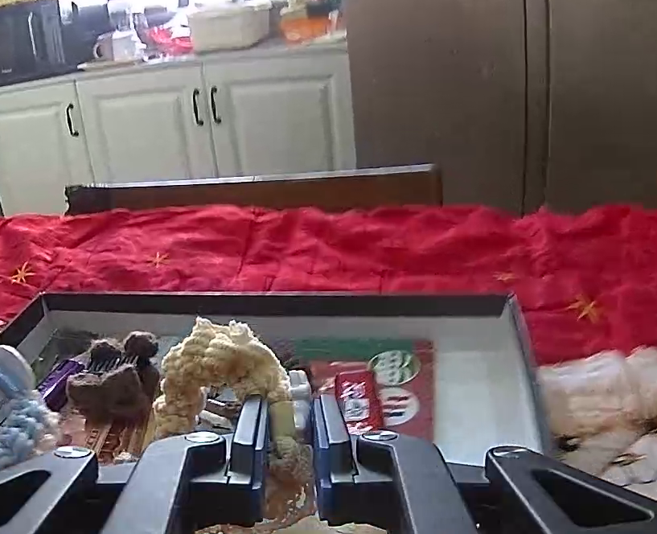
Input: How far is the surface at 58,392 from the surface at 11,81?
Output: 1.9 meters.
Input: Pick the nearer of the surface at 395,375 and the surface at 185,255.
Output: The surface at 395,375.
Input: Out of the surface at 11,81 and the surface at 58,392, which is closer in?
Output: The surface at 58,392.
Input: What's the depth of the surface at 227,160 in this frame?
Output: 1.8 meters.
Input: Judging from the image, how far is the surface at 203,174 from the surface at 395,375?
Output: 1.6 meters.
